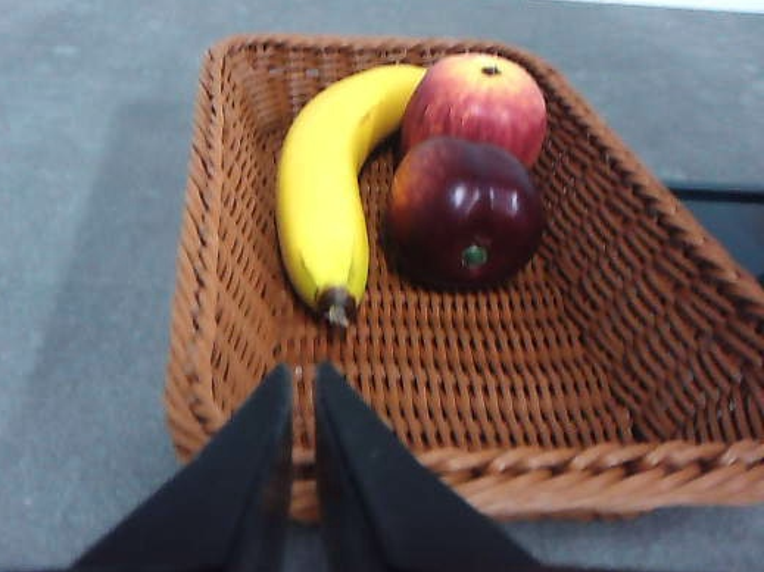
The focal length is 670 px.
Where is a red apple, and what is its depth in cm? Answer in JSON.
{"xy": [471, 96], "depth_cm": 30.6}
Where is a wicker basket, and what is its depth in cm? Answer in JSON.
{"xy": [592, 387], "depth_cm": 25.5}
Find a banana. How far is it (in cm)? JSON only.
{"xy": [343, 122], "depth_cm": 32.3}
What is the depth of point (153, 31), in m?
0.54
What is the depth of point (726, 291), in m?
0.23
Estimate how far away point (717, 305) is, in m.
0.23
